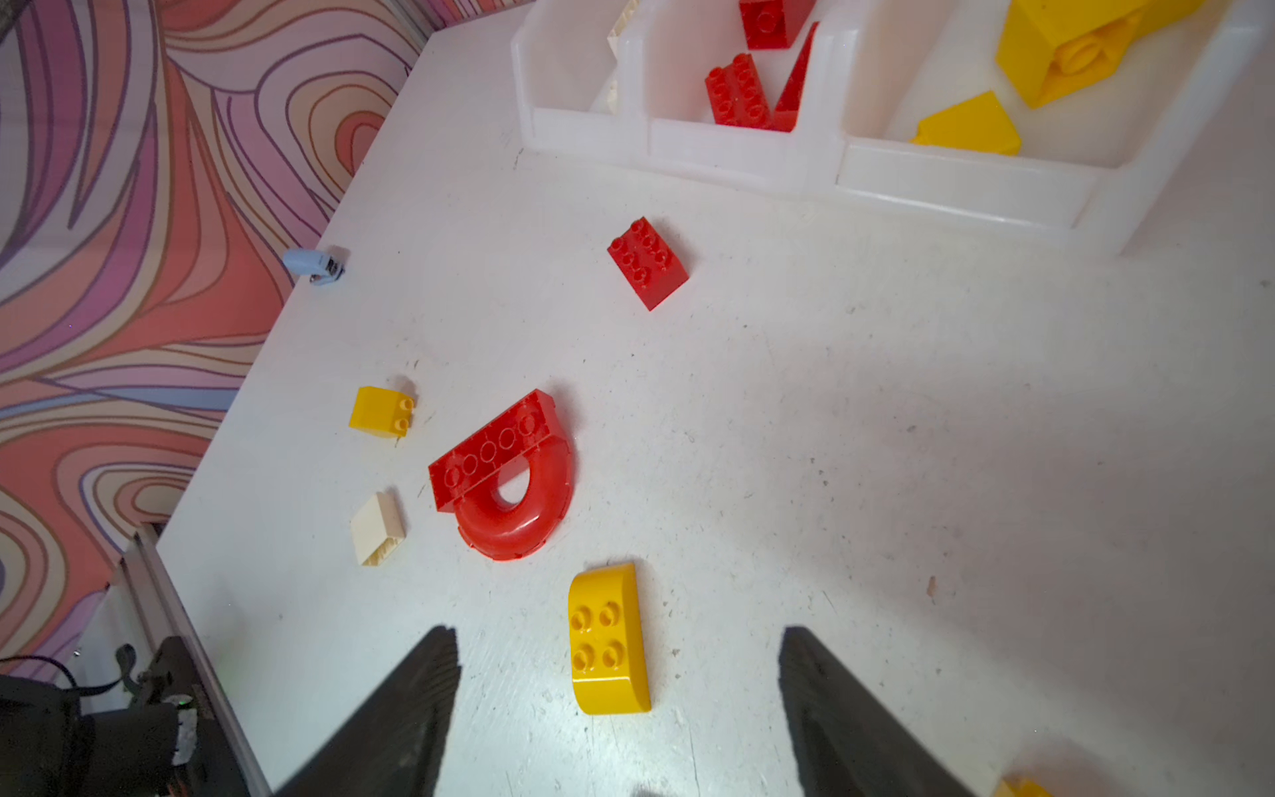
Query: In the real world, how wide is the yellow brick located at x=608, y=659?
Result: ~36 millimeters
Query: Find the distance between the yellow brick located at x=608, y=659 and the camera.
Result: ~213 millimeters
